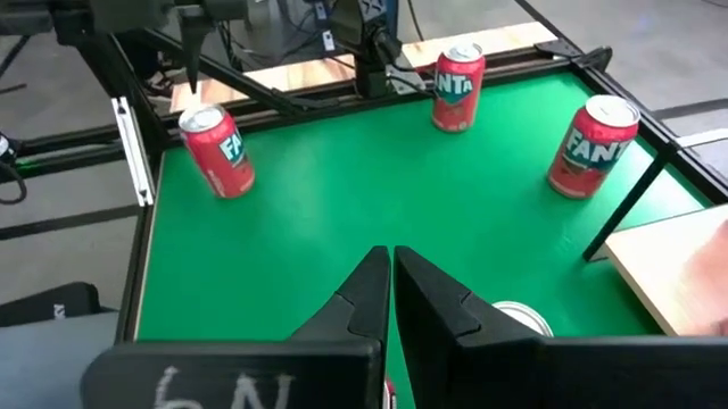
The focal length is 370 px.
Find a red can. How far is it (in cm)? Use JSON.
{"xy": [211, 134], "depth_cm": 43.0}
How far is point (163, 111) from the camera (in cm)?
60.6
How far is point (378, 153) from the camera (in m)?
0.556
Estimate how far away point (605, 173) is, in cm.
43.9
